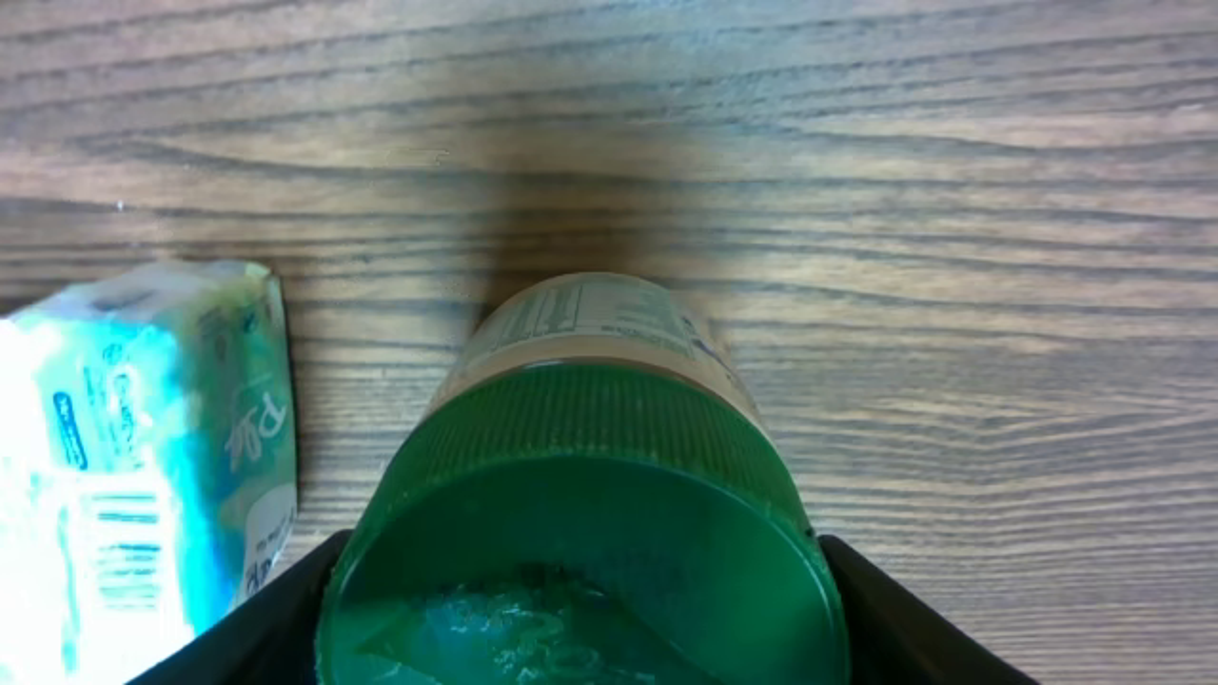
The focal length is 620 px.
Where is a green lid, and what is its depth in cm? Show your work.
Position in the image: (585, 478)
Opposite edges: (358, 524), (807, 524)
Apparent size = 807 − 358 = 449 px
Real size ≈ 5.3 cm
Distance = focal length × real size / apparent size = 620 × 5.3 / 449 = 7.3 cm
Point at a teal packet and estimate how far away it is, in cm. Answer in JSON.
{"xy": [149, 427], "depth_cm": 10.4}
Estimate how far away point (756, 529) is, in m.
0.07
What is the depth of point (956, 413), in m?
0.15
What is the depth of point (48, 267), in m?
0.14
